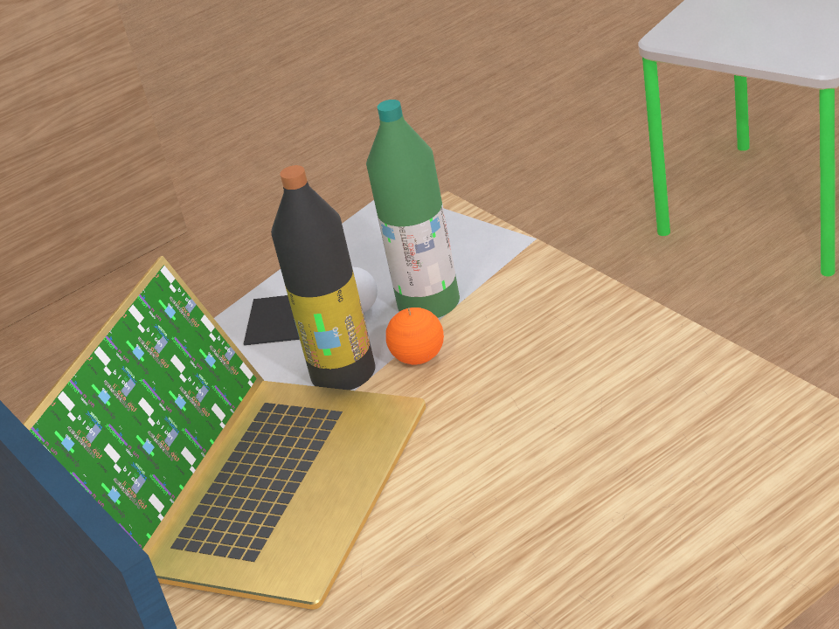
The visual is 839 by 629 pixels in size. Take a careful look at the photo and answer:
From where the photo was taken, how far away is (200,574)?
1.681m

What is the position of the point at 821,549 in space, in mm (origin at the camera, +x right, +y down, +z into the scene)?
(428, 251, 1572)

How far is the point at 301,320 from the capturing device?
6.135 ft

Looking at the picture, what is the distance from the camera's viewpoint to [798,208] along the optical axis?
3.226 meters

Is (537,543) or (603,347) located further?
(603,347)

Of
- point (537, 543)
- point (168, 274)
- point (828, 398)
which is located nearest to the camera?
point (537, 543)

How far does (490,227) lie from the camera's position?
7.146 ft

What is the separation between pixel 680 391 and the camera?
1814 mm

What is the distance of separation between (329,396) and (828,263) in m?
1.460

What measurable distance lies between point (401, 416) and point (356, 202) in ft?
5.773

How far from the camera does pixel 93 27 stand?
3.207 meters

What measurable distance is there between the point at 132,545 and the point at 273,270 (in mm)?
2440

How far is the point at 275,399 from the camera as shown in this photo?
1.916 metres

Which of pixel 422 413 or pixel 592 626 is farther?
pixel 422 413

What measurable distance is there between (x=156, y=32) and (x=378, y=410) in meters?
2.967

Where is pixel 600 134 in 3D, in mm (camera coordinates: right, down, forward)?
(444, -440, 3617)

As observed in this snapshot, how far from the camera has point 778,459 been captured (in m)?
1.691

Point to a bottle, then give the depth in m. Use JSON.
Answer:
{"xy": [411, 215], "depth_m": 1.920}
